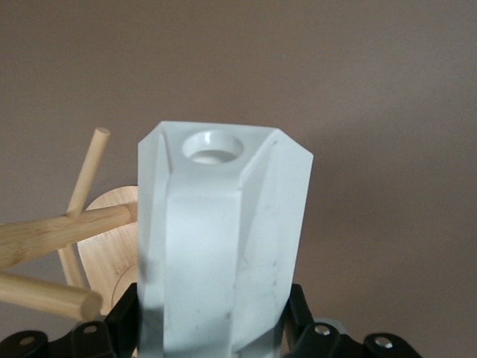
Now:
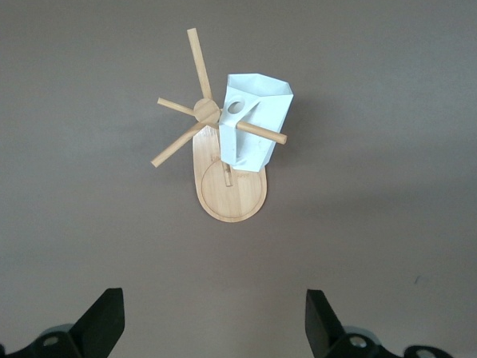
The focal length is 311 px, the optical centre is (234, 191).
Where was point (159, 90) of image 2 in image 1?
[9, 191]
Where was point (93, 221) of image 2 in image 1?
out of view
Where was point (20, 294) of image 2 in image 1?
out of view
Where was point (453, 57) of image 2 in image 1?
[417, 22]
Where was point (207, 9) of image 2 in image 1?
[48, 56]
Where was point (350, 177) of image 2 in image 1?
[335, 233]
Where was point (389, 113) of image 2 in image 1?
[358, 123]
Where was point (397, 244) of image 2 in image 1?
[441, 311]
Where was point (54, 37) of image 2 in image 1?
out of view
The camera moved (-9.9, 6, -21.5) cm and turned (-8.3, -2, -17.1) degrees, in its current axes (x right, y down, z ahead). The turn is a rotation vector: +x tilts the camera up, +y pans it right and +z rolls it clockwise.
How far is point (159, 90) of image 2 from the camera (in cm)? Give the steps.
Same point in image 1: (9, 191)
Lens distortion: small
Without the rotation = (9, 191) rotated by (8.3, 2, 17.1) degrees = (36, 82)
Disparity in x = 36 - 159 = -123 px
Pixels from centre = 36 - 234 = -198 px
Depth = (focal length * move right - pixels from centre * move ahead) / disparity = (311 * (-9.9) - (-198) * (-21.5)) / (-123) = (-3078.9 - 4257) / (-123) = -7335.9 / (-123) = 59.6 cm
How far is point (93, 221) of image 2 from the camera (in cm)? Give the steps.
Same point in image 1: out of view, so can't triangulate
Estimated depth ~ 63.4 cm
